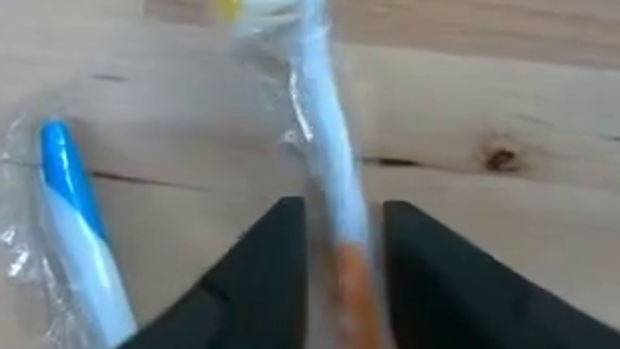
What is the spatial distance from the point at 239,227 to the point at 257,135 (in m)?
0.017

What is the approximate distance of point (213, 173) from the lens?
0.373 ft

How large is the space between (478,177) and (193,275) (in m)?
0.052

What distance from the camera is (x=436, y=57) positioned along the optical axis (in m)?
0.110

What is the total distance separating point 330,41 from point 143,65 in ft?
0.107

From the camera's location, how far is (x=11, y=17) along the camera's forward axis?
11.2 centimetres

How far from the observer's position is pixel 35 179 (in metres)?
0.113

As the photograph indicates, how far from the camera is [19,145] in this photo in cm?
11.3

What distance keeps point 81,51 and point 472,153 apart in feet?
0.230

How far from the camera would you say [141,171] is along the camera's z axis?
0.113 meters

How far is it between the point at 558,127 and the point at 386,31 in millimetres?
33

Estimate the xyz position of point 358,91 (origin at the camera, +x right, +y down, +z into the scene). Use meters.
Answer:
(0.008, -0.014, 0.111)

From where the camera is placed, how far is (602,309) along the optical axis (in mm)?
114

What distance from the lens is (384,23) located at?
110 millimetres

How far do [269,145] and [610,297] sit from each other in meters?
0.063

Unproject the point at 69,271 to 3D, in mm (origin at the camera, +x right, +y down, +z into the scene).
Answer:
(-42, 17, 113)

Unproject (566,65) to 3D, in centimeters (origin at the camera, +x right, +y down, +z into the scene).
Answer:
(4.3, -1.8, 10.9)

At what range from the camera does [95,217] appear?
0.368ft
